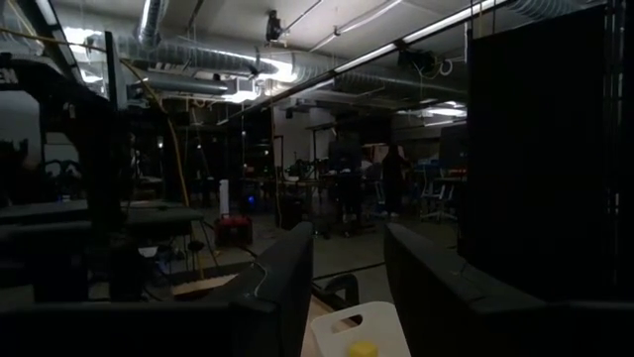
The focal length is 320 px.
### Distance between the spot at <54, 85> and the spot at <269, 57> please
Report lengths in feet. Leave out the unit.
13.7

### Does the spot at <54, 85> or the spot at <124, 38> sit farther from the camera?
spot at <124, 38>

### Could you work out the distance between the spot at <124, 38> and the spot at <219, 280>, in feet? Leave out the unit.
12.5

### What depth does the camera see the spot at <247, 136> at, in feet? Leave out the unit.
17.8

### What's the distance from my viewpoint to the spot at <363, 25>, in feet? Leave out the unit.
13.0

### Between the spot at <305, 207> and the spot at <219, 280>, what's closest to the camera?
spot at <219, 280>

### Where along the depth axis is the spot at <269, 57>, counting from the camera, in feet? Leave out the unit.
14.3

